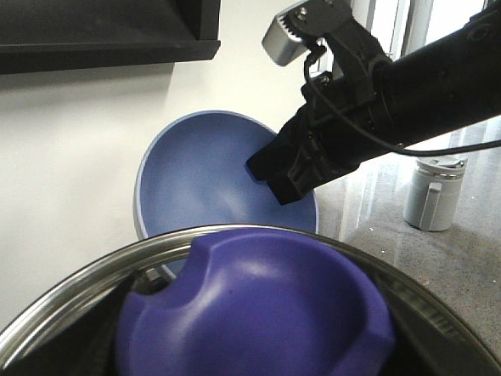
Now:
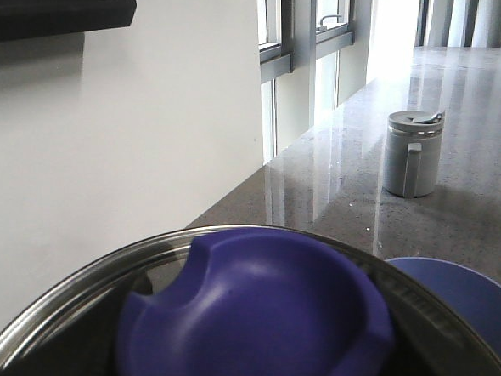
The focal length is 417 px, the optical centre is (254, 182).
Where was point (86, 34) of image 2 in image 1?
[176, 63]
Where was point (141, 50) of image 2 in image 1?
[215, 76]
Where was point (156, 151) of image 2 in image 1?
hidden
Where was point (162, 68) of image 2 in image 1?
[228, 91]
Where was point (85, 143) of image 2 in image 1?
hidden
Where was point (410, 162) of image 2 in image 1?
[429, 199]
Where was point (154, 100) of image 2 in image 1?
hidden
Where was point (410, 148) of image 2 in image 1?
[431, 187]
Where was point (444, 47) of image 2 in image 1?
hidden
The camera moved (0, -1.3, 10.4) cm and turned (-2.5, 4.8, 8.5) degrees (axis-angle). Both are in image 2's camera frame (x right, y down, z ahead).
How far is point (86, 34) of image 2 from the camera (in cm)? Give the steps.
Match in image 1: (176, 63)
Lens distortion: small
Without the rotation = (176, 63) rotated by (2.5, -4.8, -8.5) degrees = (119, 56)
Parallax in x = 119 − 86 = 33 px
Pixels from centre = 119 − 254 = -135 px
Depth = (focal length × move right − pixels from centre × move ahead) ÷ parallax = (417 × 0 − (-135) × 10.4) ÷ 33 = (0 − (-1404)) ÷ 33 = 1404 ÷ 33 = 42.5 cm
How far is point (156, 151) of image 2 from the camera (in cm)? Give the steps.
Match in image 1: hidden, so can't triangulate
Depth by eye ≈ 54.0 cm
